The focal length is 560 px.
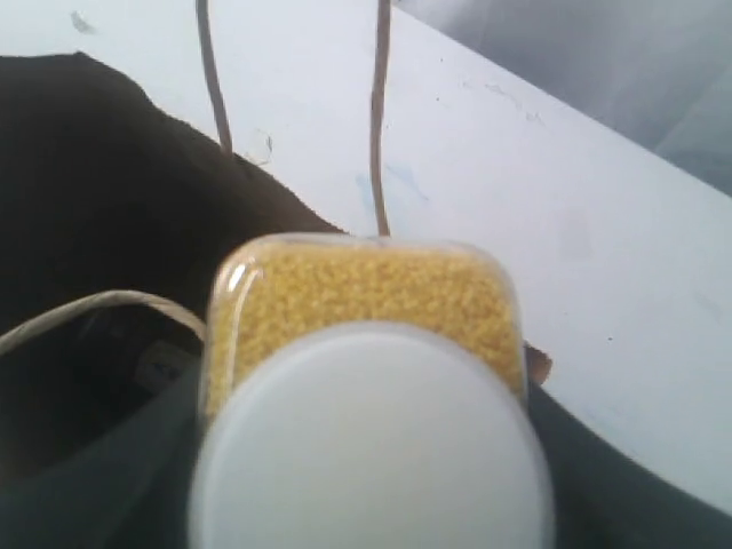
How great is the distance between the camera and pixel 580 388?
0.44 m

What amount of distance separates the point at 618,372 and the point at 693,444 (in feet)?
0.23

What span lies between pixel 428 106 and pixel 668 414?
33.4cm

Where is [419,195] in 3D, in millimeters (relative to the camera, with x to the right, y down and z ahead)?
(49, -49, 509)

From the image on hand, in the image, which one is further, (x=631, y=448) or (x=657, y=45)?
(x=657, y=45)

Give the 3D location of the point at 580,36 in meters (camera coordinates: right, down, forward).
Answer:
(0.226, -0.224, 0.596)

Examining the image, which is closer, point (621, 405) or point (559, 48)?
point (621, 405)

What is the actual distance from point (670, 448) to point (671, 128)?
35.2 centimetres

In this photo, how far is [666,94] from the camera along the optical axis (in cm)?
59.3

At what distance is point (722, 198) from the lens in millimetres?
510

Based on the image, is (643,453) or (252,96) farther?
(252,96)

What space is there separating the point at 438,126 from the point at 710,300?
0.28m

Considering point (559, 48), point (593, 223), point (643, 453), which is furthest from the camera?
point (559, 48)

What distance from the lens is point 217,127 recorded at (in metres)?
0.53

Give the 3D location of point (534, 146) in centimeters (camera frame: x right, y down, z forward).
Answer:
(16.0, -9.6, 53.1)

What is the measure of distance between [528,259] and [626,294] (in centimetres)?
8.3

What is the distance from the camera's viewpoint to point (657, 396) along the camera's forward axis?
0.44 meters

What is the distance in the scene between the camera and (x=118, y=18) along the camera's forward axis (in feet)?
1.91

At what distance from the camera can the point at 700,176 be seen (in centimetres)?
62.5

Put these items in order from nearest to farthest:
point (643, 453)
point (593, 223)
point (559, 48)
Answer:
point (643, 453), point (593, 223), point (559, 48)

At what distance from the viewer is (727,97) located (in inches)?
22.22

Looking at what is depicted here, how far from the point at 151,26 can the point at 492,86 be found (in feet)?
1.15

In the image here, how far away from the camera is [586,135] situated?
0.54 m
